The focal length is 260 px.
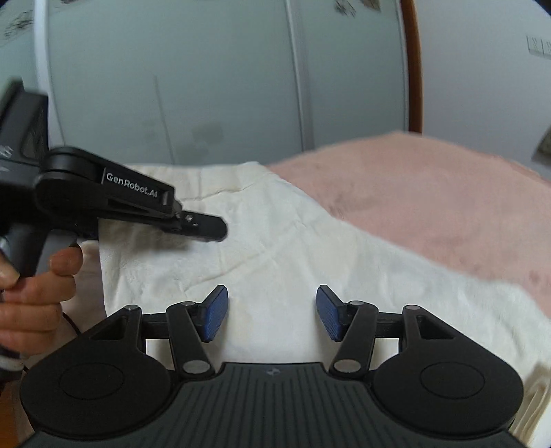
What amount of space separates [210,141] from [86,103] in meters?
0.387

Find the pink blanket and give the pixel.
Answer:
[430,193]

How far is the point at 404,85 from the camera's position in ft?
3.827

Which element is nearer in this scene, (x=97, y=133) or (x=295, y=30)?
(x=97, y=133)

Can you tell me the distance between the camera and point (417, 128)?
1.315 m

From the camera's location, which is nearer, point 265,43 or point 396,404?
point 396,404

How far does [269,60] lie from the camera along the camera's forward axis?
0.691m

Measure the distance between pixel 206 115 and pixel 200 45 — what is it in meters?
0.218

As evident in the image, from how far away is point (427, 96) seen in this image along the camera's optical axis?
116.0 cm

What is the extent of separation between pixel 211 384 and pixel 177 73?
0.736m

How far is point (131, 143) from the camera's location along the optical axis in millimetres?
580

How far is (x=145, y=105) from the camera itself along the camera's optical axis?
21.92 inches

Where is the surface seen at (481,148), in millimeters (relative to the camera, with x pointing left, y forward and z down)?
(-1144, 1006, -459)

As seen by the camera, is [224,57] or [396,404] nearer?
[396,404]

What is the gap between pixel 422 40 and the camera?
3.206 ft

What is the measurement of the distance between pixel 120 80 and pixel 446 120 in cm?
155.8

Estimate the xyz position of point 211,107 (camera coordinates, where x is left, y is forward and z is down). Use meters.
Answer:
(0.183, 0.665, -0.360)

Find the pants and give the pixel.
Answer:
(276, 248)

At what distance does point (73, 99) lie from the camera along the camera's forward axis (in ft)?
1.416
